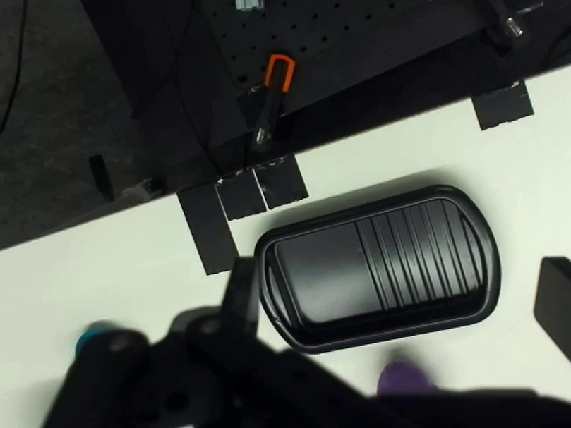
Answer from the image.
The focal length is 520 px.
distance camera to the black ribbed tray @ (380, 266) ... 571 millimetres.
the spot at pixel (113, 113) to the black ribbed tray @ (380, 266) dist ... 1192 millimetres.
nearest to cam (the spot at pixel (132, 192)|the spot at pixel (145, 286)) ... The spot at pixel (145, 286).
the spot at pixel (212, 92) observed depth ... 569 millimetres.
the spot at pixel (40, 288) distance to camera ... 713 millimetres.
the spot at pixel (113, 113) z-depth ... 1532 millimetres.
